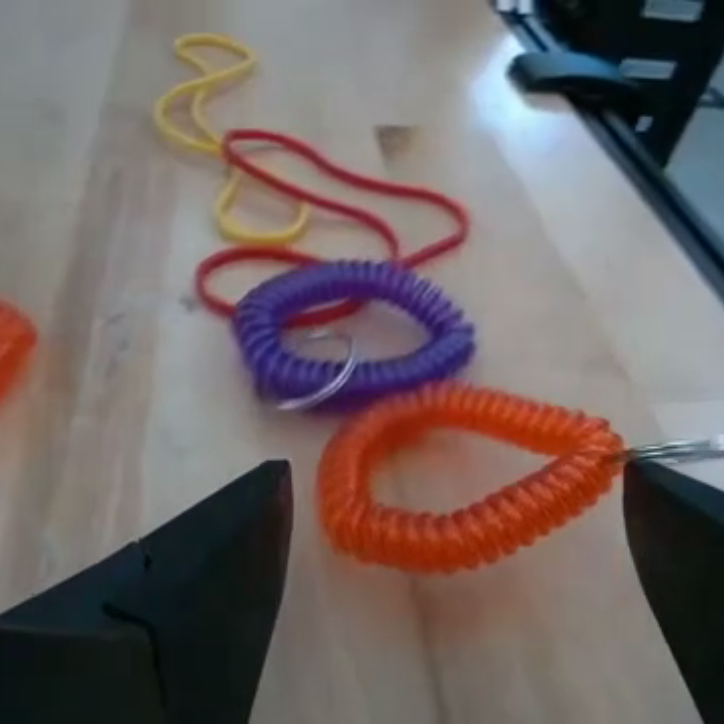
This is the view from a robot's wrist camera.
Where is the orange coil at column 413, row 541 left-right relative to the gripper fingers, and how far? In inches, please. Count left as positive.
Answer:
0.3
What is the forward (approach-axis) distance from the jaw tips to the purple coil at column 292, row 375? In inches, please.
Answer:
1.5
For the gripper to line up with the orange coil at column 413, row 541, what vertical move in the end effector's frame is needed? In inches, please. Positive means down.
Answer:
0.4
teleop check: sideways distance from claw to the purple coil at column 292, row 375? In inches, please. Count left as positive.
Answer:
1.3
